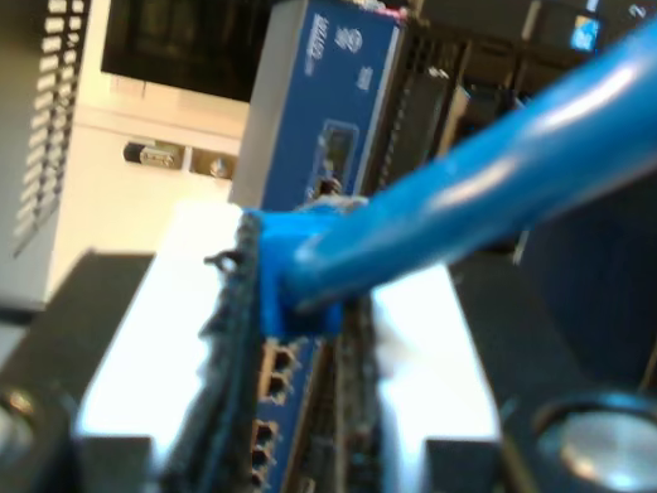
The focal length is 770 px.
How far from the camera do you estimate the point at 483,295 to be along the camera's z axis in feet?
0.285

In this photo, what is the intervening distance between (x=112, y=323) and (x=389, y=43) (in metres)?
0.308

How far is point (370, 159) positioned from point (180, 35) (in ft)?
8.329

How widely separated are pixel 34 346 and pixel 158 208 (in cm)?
290.6

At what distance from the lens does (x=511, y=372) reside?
7.4cm

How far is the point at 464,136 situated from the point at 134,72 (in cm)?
258.6

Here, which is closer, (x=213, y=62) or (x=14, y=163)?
(x=14, y=163)

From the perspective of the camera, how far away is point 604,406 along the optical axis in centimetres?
6.3

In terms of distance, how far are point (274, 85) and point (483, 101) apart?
0.360 ft

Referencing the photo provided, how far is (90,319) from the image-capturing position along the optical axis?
0.262ft

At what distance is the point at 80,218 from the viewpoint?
9.230ft

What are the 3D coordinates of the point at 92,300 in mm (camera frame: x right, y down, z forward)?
(-25, 6, 83)

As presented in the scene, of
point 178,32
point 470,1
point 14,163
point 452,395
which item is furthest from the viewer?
point 178,32

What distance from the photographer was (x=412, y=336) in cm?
7.9

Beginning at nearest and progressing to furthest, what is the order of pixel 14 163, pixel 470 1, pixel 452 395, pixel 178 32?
pixel 452 395 → pixel 470 1 → pixel 14 163 → pixel 178 32

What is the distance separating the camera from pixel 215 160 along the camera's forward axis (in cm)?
298.9

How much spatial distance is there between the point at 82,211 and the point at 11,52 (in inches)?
96.80

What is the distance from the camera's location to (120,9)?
269.2cm

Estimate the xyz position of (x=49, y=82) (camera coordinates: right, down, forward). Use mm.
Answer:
(-213, -125, 585)

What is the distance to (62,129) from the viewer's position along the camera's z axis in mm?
673

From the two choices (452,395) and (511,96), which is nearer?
(452,395)

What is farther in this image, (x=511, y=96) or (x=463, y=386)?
(x=511, y=96)

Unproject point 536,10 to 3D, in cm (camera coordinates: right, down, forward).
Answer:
(9.8, -11.1, 36.2)
